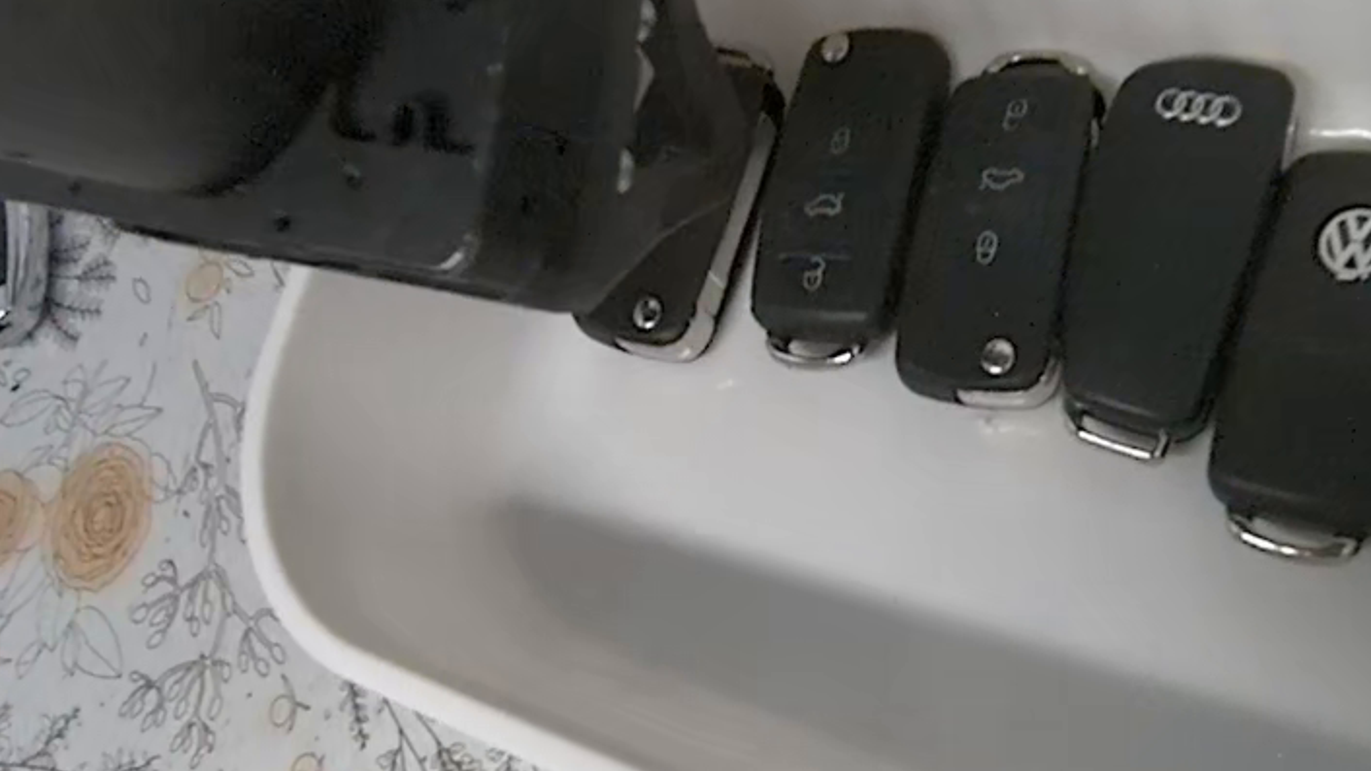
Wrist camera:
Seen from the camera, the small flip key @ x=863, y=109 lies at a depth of 10.6 inches.
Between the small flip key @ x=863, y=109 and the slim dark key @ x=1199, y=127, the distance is 2.7 inches.
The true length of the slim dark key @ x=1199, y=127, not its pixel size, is 2.7 inches.
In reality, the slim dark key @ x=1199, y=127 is 1.3 inches wide.
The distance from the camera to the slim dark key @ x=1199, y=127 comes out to 9.4 inches.
